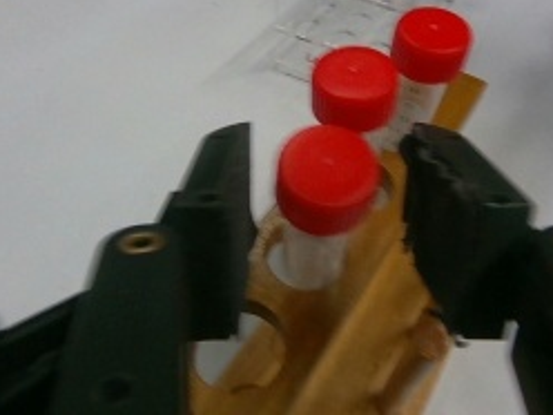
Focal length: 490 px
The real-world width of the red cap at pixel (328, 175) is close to 1.7 centimetres.
